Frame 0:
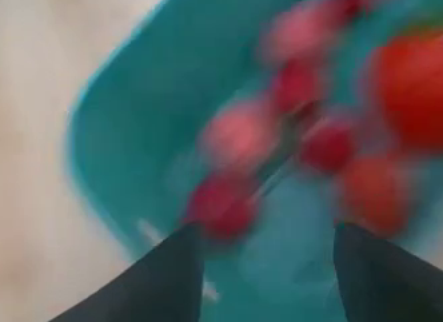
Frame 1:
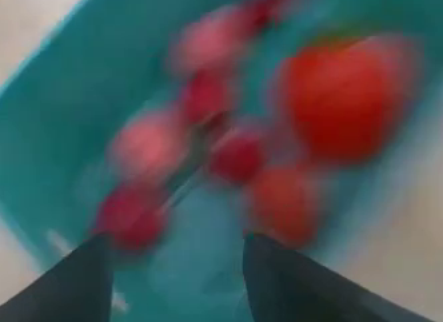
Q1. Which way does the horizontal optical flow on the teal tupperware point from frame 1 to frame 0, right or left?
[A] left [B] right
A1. B

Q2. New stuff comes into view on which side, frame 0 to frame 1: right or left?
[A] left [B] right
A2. B

